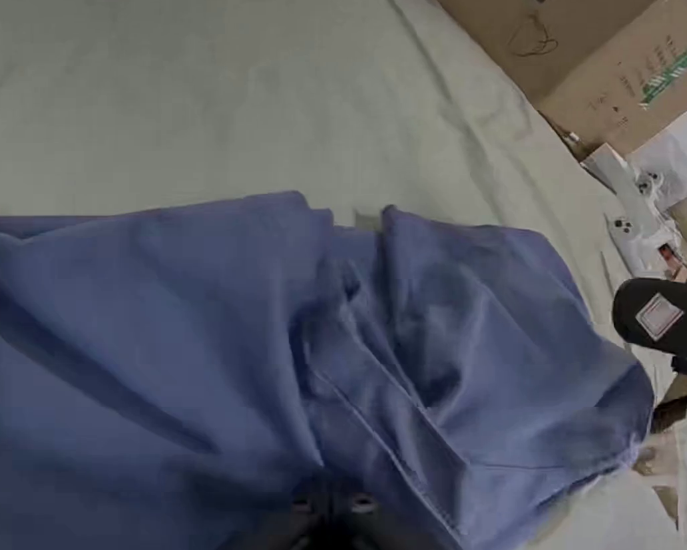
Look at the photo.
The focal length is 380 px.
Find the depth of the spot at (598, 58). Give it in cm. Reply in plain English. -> The spot at (598, 58) lies at roughly 59.8 cm from the camera.
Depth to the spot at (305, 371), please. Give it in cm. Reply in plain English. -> The spot at (305, 371) lies at roughly 12.9 cm from the camera.
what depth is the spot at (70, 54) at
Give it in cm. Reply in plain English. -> The spot at (70, 54) has a depth from the camera of 16.3 cm.
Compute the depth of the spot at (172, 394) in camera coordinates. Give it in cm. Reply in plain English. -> The spot at (172, 394) sits 10.7 cm from the camera.
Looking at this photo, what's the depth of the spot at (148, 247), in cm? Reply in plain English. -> The range from the camera to the spot at (148, 247) is 11.3 cm.
